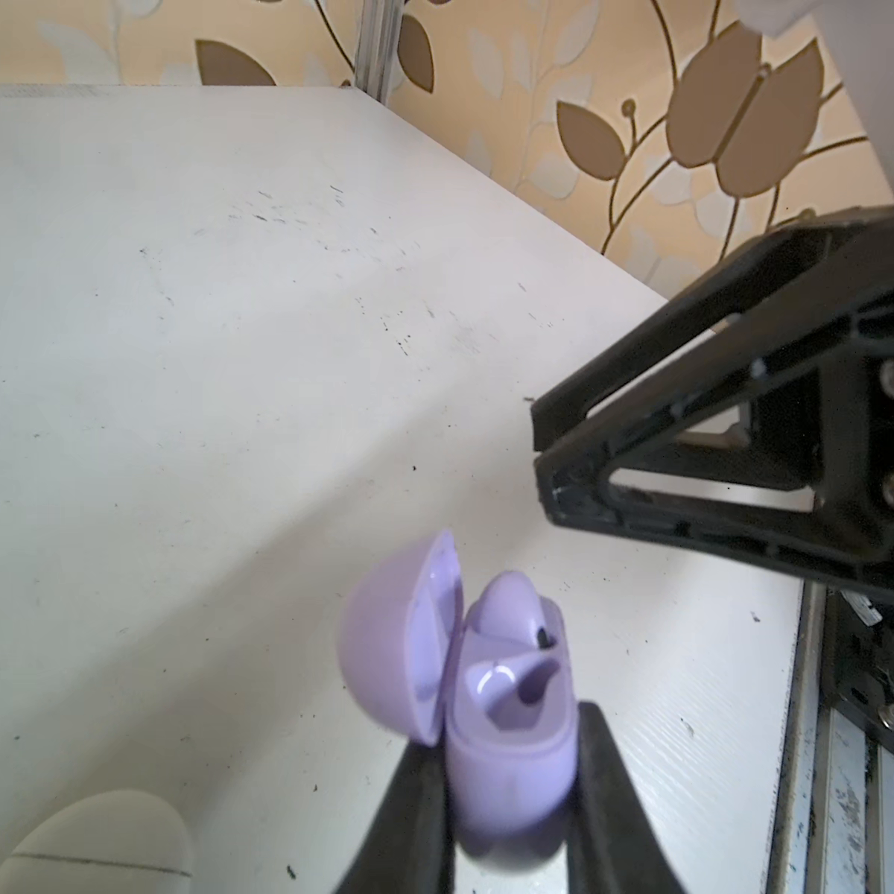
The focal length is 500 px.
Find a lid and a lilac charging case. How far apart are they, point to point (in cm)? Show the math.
Lid: at (406, 600), depth ≈ 8.1 cm
Lilac charging case: at (471, 681), depth ≈ 8.1 cm
Gap across the image ≈ 1.6 cm
Depth gap = 8.1 - 8.1 = 0.0 cm
Distance = √(gap across the image² + depth gap²) = √(1.6² + 0.0²) = 1.6 cm
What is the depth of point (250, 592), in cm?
22.0
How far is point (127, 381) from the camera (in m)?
0.266
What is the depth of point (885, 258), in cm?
8.2
